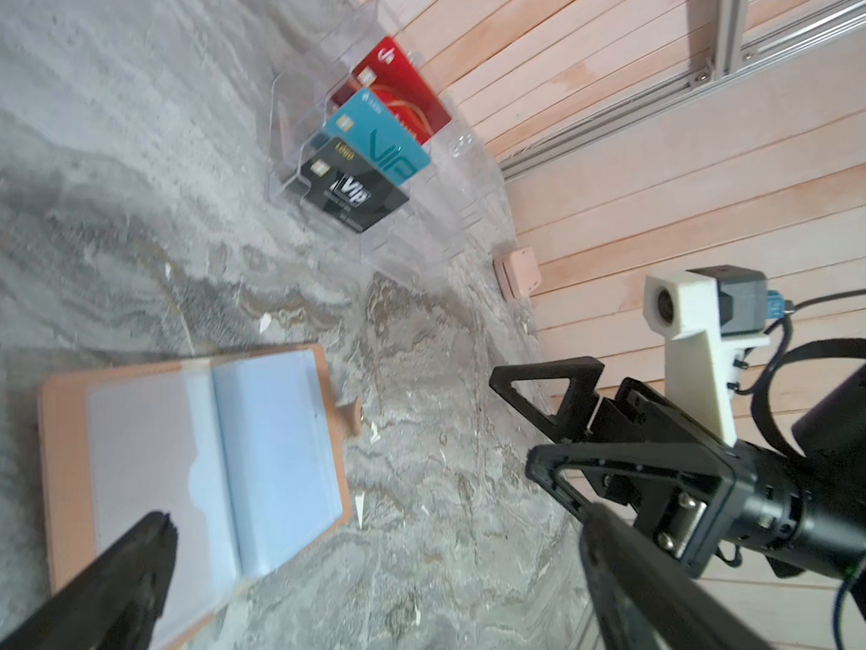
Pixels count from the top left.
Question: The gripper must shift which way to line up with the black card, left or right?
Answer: left

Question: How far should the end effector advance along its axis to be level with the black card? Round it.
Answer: 0.23 metres

